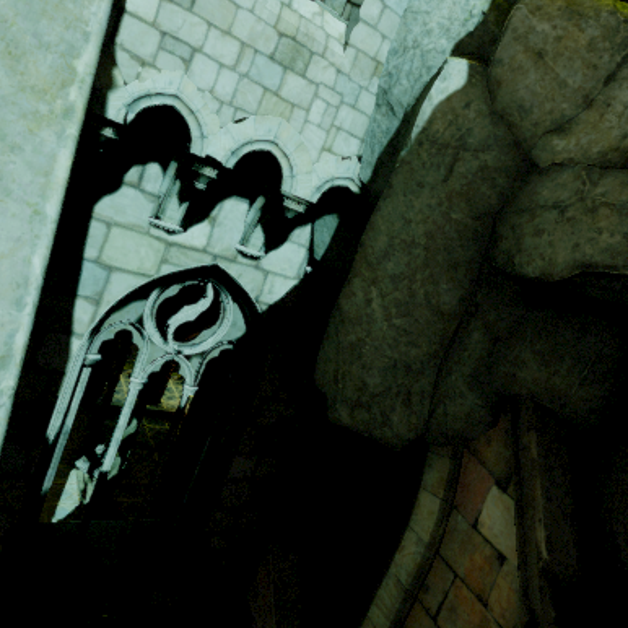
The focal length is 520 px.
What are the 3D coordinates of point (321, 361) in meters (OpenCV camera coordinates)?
(0.15, 0.68, 7.55)

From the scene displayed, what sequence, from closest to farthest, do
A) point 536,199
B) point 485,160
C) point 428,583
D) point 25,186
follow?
point 25,186 < point 536,199 < point 485,160 < point 428,583

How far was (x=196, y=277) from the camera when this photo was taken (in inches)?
320

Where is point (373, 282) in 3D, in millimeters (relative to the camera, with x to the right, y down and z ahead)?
(821, -428, 6823)

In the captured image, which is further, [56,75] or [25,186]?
[56,75]

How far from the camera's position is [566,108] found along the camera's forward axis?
5.43 metres

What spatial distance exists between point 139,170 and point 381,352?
390cm

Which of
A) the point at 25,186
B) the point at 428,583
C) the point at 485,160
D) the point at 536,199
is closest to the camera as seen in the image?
the point at 25,186

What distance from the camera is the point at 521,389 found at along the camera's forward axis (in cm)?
584

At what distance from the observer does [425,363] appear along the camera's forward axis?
6.71m

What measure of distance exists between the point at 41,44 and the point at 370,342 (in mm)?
4685

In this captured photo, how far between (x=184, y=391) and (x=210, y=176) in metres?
3.87

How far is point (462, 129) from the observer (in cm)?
584

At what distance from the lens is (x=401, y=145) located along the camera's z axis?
21.6 feet

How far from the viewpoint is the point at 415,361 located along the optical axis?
6788mm

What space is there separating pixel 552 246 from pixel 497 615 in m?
4.16

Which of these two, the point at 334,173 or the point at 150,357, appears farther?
the point at 150,357

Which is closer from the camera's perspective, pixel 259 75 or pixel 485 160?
pixel 485 160

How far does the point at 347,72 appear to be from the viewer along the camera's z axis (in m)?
6.61

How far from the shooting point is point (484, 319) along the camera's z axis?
19.7ft

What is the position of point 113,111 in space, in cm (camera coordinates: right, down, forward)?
(-207, -215, 576)

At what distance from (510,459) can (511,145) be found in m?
3.70

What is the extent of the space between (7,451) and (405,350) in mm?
5526
